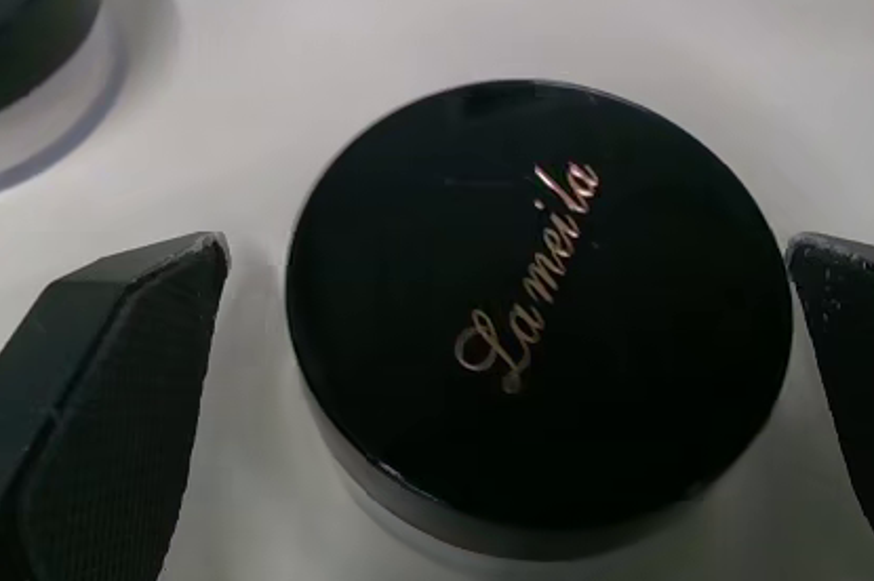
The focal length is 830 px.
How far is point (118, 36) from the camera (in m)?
0.143
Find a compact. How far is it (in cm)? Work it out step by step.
Position in the image: (540, 291)
Endpoints: (305, 386), (778, 247)
Apparent size = sqrt((778 - 305)^2 + (386 - 247)^2) = 493 px
Actual size: about 5.1 cm
Distance = focal length * actual size / apparent size = 830 * 5.1 / 493 = 8.6 cm
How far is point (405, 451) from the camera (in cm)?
7.5
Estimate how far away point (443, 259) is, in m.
0.082
